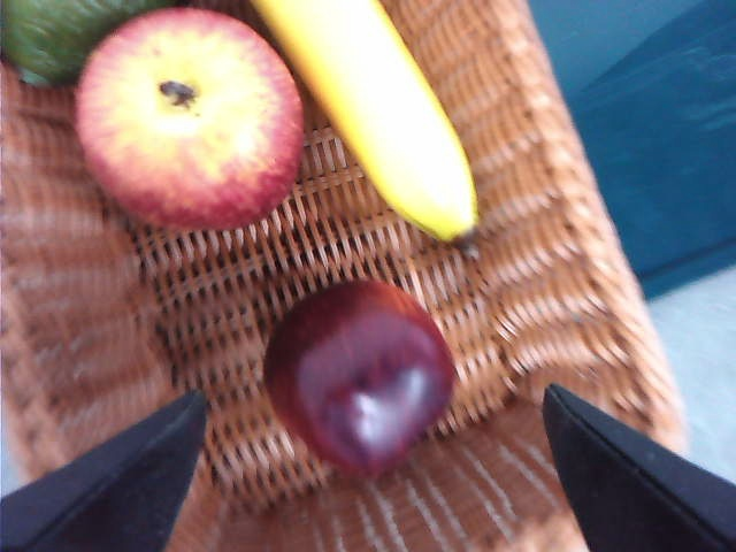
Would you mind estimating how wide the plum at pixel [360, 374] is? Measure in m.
My estimate is 0.060 meters.
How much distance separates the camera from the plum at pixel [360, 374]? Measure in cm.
Roughly 15.3 centimeters.
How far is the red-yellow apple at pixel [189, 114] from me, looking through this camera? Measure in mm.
The depth is 149 millimeters.
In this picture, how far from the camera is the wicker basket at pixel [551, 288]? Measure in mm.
192 millimeters from the camera.
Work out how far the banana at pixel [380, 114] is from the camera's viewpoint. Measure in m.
The depth is 0.184 meters.
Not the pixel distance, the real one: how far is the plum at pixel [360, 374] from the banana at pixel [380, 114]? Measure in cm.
Straight line: 9.2 centimeters.
